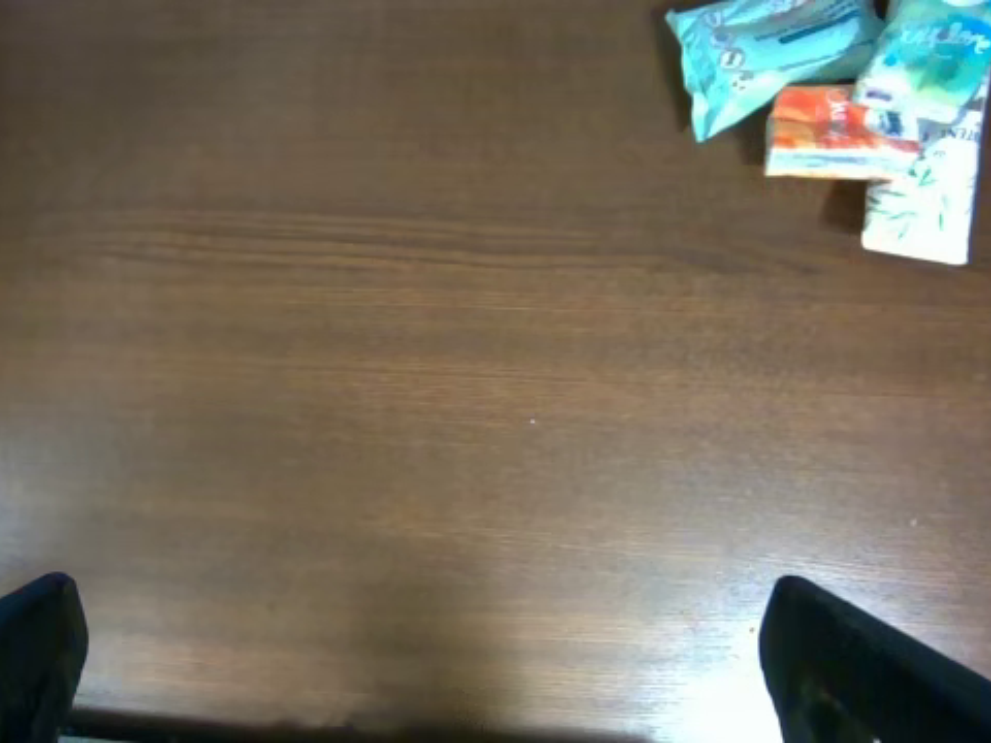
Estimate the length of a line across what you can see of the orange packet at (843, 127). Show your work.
Actual size ≈ 5.7 cm
Opposite edges: (841, 177), (845, 84)
Size in pixels = √((845 - 841)² + (177 - 84)²) = 93 px
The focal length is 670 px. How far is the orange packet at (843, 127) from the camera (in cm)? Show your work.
Depth = focal length × actual size / size in pixels = 670 × 5.7 / 93 = 41.1 cm
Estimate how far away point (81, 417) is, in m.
0.475
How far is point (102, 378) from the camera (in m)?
0.474
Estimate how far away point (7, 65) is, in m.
0.493
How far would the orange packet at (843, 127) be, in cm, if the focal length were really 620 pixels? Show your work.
Depth = focal length × actual size / size in pixels = 620 × 5.7 / 93 = 38.0 cm
